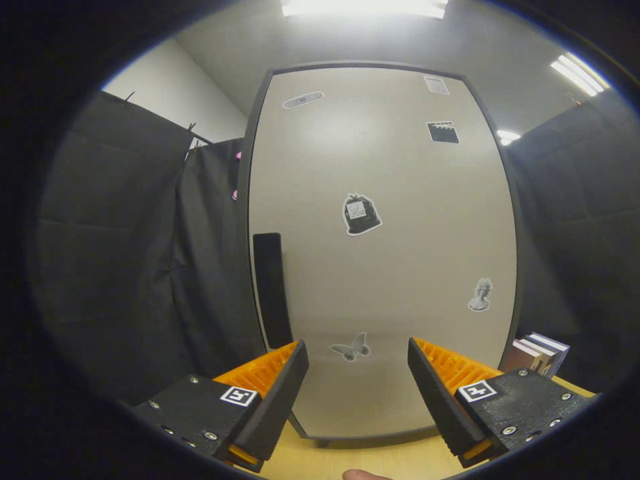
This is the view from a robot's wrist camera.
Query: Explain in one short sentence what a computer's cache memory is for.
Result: Cache memory keeps frequently used data close to the processor so it can be reached faster.
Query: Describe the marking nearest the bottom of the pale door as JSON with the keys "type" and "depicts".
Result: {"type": "sticker", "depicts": "butterfly"}
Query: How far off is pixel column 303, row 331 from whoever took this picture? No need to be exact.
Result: about 24 cm
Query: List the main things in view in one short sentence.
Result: A pale cabinet-like door with stickers and a black handle, dark curtains, some books, ceiling lights and two gripper jaws are in view.
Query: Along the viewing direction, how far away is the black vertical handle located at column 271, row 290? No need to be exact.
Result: about 23 cm
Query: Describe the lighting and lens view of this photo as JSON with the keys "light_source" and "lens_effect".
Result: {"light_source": "bright ceiling lights", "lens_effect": "wide fisheye view with dark rounded edges"}
